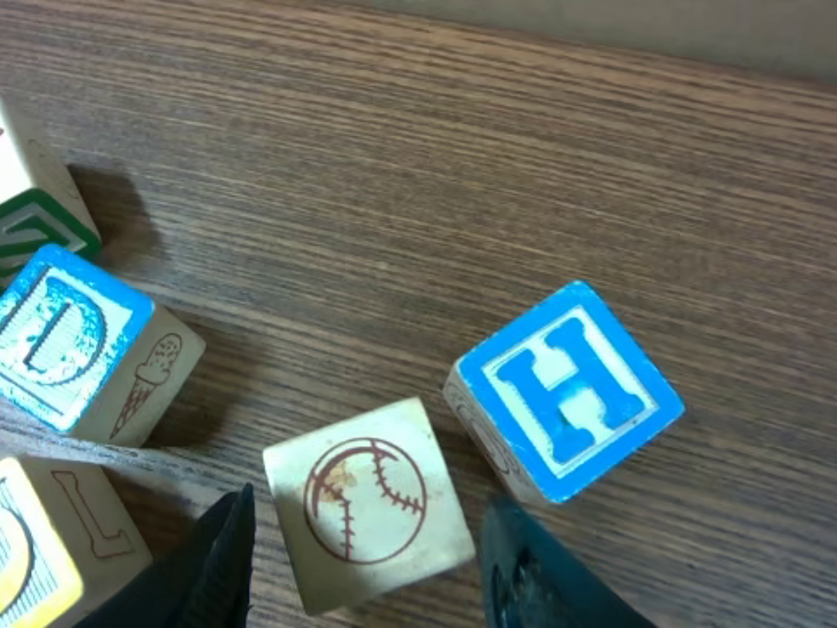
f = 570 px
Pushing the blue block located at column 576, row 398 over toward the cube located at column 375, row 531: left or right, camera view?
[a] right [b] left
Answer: [b]
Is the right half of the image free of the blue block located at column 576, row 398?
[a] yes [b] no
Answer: [b]
